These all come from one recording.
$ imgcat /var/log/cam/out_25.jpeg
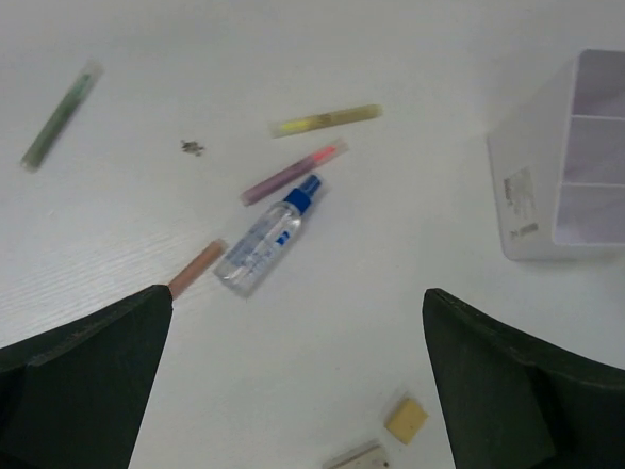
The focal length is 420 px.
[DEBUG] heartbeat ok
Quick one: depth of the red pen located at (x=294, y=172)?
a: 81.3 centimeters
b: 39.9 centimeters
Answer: b: 39.9 centimeters
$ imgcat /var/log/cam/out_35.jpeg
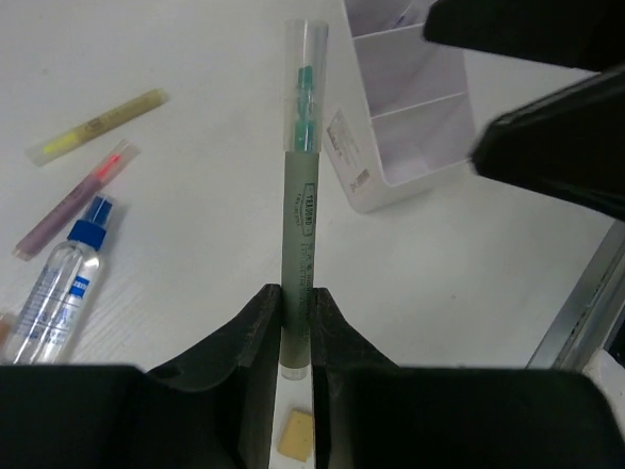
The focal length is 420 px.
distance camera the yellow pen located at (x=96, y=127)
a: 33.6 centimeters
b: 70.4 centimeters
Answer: a: 33.6 centimeters
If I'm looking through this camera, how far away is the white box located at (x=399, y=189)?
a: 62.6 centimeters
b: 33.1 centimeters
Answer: b: 33.1 centimeters
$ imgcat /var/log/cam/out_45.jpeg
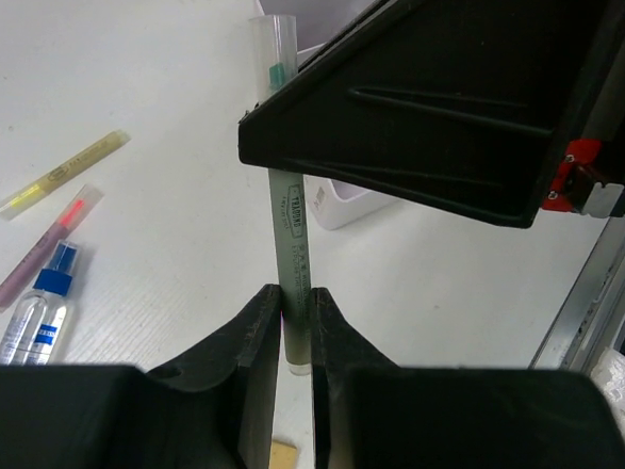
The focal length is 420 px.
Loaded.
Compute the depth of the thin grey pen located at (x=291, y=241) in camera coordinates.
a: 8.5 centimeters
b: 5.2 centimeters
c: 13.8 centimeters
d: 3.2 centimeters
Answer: c: 13.8 centimeters
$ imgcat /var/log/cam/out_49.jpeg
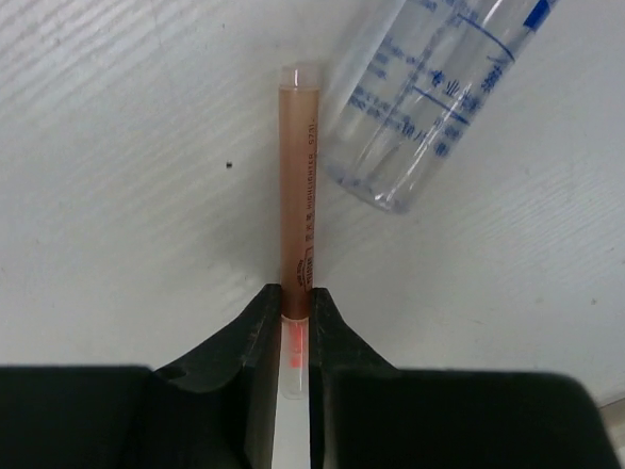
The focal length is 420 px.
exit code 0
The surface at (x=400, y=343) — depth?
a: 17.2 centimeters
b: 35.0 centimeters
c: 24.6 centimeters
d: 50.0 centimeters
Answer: a: 17.2 centimeters
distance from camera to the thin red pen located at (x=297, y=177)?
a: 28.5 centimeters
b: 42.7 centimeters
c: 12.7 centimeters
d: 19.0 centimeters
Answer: c: 12.7 centimeters
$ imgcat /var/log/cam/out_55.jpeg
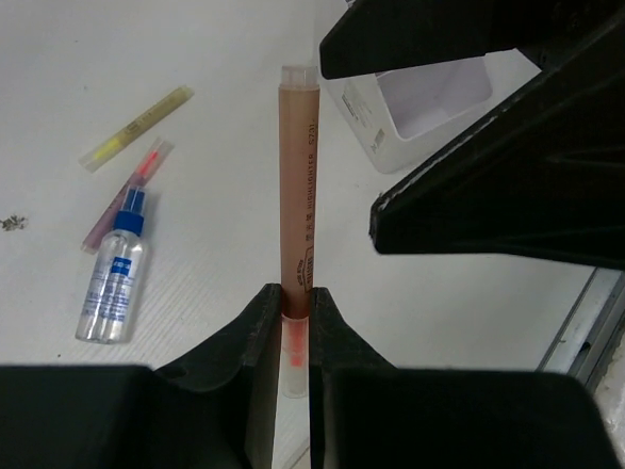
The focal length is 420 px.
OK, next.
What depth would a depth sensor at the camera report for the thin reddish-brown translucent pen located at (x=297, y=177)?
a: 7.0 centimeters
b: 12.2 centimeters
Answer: b: 12.2 centimeters
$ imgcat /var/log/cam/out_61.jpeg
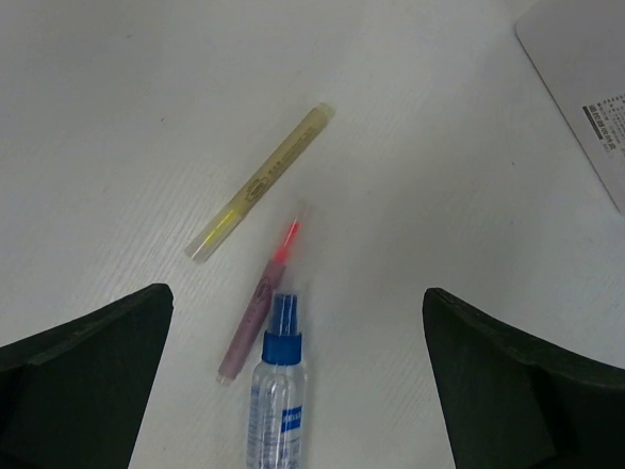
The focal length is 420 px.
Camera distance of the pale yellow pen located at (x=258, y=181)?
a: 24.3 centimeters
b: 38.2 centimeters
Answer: a: 24.3 centimeters
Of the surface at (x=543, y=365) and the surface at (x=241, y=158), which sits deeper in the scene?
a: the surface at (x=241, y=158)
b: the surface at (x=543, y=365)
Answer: a: the surface at (x=241, y=158)
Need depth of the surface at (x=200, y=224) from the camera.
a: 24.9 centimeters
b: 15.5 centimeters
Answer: a: 24.9 centimeters
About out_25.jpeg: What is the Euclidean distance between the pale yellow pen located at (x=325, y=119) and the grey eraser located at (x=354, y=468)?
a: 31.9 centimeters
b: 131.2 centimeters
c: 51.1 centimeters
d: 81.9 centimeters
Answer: a: 31.9 centimeters
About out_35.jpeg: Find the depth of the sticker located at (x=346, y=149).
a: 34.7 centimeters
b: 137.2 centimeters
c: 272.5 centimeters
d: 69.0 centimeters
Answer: a: 34.7 centimeters
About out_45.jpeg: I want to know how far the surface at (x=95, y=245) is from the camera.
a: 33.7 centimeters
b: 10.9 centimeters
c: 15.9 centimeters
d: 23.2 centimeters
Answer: a: 33.7 centimeters
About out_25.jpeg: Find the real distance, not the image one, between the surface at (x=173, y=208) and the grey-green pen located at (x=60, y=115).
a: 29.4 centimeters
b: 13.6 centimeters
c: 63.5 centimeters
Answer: b: 13.6 centimeters
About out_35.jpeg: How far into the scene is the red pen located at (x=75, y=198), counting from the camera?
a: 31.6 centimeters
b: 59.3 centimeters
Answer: a: 31.6 centimeters
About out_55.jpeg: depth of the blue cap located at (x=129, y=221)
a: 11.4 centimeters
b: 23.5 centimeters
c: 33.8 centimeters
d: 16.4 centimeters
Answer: c: 33.8 centimeters
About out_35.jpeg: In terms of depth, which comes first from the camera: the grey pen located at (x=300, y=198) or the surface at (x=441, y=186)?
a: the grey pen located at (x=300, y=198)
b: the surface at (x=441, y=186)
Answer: a: the grey pen located at (x=300, y=198)
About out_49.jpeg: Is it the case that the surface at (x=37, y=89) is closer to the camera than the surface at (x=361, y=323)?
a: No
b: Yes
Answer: b: Yes
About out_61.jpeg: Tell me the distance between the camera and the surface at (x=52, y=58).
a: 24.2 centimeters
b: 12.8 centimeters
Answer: a: 24.2 centimeters
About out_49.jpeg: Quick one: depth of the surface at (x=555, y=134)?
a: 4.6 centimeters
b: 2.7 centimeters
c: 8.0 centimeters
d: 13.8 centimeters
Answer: d: 13.8 centimeters
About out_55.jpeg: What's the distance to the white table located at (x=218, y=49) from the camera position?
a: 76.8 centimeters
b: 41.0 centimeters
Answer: b: 41.0 centimeters
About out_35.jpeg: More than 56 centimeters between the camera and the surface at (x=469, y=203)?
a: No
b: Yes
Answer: a: No
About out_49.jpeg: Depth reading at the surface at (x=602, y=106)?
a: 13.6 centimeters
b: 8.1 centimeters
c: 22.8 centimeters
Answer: a: 13.6 centimeters
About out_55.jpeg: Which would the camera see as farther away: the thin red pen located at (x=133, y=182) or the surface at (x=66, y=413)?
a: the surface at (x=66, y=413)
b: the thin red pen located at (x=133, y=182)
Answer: b: the thin red pen located at (x=133, y=182)
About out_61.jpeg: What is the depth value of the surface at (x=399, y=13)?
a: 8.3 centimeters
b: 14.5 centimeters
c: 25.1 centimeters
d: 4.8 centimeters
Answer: c: 25.1 centimeters
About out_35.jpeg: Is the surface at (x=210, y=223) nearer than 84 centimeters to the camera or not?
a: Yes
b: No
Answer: a: Yes
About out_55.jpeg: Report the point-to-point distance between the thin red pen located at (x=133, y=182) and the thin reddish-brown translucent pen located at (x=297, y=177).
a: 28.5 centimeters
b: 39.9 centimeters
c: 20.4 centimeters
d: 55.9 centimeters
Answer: a: 28.5 centimeters
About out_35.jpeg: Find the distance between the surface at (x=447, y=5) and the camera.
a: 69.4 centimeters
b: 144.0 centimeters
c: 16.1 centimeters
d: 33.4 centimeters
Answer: c: 16.1 centimeters
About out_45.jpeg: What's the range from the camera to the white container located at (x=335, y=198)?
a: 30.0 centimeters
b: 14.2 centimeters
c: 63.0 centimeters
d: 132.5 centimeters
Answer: a: 30.0 centimeters
